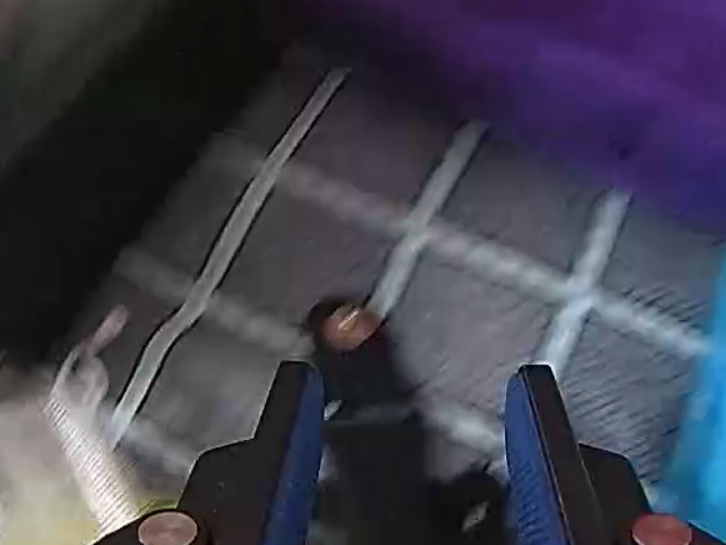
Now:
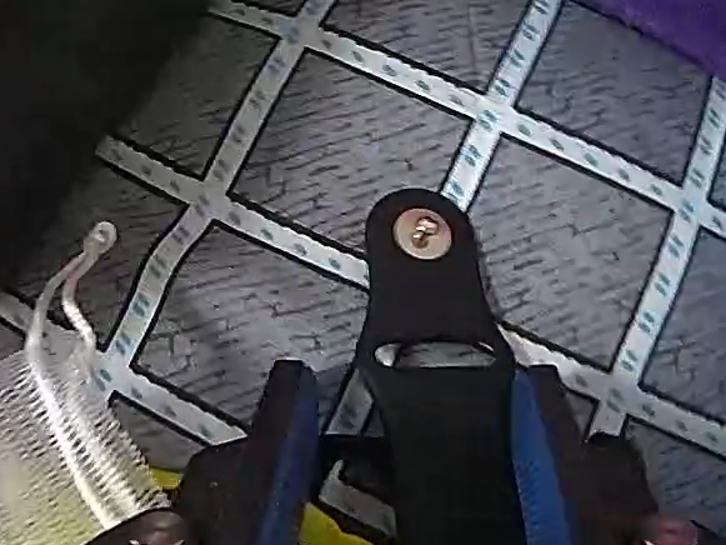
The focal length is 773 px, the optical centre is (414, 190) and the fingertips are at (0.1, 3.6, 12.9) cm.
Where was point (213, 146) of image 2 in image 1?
[205, 254]
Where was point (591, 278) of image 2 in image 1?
[492, 354]
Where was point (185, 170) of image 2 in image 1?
[185, 270]
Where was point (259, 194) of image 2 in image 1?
[239, 290]
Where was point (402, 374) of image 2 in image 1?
[347, 424]
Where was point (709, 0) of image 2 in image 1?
[580, 132]
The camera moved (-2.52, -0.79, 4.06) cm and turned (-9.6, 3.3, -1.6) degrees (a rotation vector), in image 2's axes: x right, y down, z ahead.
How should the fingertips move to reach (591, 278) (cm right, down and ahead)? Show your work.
Same point in image 1: (492, 354)
Lens distortion: small
With the camera's turn undone = (492, 354) rotated by (9.6, -3.3, 1.6) degrees = (443, 223)
Shift in x = 443 − 591 = -148 px
Pixels from centre = 443 − 414 = 29 px
Depth = (focal length × move right − pixels from centre × move ahead) ÷ shift = (773 × (-2.52) − 29 × 4.06) ÷ (-148) = (-1947.96 − 117.74) ÷ (-148) = -2065.7 ÷ (-148) = 14.0 cm
Right of the camera = (x − centre x) × depth ÷ focal length = (591 − 414) × 14.0 ÷ 773 = 3.2 cm
Down from the camera = (y − centre y) × depth ÷ focal length = (278 − 190) × 14.0 ÷ 773 = 1.6 cm
From the fingertips = (right, down, depth) − fingertips = (3.2, 1.6, 14.0) − (0.1, 3.6, 12.9) = (3.1, -2.0, 1.1) cm
Between the fingers? no
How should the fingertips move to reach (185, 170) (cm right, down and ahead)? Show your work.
Same point in image 1: (185, 270)
Lens distortion: too large to triangulate
Estimated depth ≈ 14.5 cm
Right of the camera = (x − centre x) × depth ÷ focal length = (185 − 414) × 14.5 ÷ 773 = -4.3 cm
Down from the camera = (y − centre y) × depth ÷ focal length = (170 − 190) × 14.5 ÷ 773 = -0.4 cm
From the fingertips = (right, down, depth) − fingertips = (-4.3, -0.4, 14.5) − (0.1, 3.6, 12.9) = (-4.4, -4.0, 1.6) cm
Between the fingers? no
